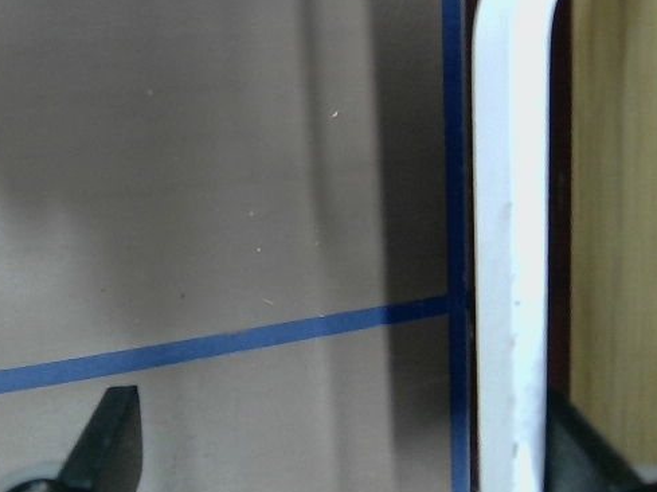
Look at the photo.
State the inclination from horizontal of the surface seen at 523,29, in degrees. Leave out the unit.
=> 9
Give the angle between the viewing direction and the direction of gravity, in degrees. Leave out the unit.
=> 26
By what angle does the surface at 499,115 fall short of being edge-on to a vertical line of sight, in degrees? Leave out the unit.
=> 6
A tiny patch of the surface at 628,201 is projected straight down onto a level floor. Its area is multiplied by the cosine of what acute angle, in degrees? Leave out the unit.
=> 87
